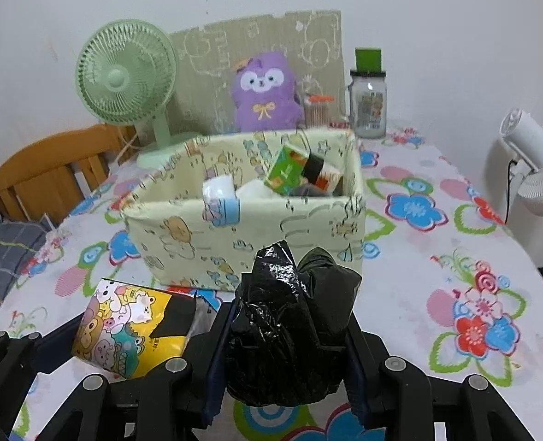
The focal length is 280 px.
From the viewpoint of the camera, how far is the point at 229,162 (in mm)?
328

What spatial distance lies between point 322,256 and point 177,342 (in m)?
0.07

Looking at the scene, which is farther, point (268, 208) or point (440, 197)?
point (440, 197)

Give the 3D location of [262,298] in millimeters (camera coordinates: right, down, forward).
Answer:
(-3, 25, 90)

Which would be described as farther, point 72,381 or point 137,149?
point 137,149

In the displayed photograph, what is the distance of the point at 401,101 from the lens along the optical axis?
1.950 feet

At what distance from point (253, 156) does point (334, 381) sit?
10.58 inches

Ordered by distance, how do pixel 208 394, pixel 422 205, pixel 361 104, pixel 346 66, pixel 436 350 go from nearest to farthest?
1. pixel 208 394
2. pixel 436 350
3. pixel 422 205
4. pixel 361 104
5. pixel 346 66

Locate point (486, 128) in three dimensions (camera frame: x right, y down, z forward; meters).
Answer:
(0.587, -0.266, 0.587)

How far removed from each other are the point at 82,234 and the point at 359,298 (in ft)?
1.34

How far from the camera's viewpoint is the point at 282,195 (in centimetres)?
30.6

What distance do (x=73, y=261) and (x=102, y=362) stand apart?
293mm

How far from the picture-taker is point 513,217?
2.405 feet

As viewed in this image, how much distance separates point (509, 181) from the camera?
1.681 feet

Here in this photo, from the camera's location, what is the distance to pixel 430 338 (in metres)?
0.18

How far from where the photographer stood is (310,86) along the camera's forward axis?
60.7 cm

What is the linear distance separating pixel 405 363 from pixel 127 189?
52.8cm

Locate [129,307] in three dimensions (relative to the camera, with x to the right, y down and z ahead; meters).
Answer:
(-0.071, 0.042, 0.123)

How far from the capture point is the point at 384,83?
1.517ft

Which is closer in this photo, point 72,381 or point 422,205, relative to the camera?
point 72,381

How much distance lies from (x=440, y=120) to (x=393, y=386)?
0.74m

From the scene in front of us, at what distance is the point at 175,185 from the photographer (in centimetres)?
28.7

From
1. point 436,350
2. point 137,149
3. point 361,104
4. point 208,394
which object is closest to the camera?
point 208,394
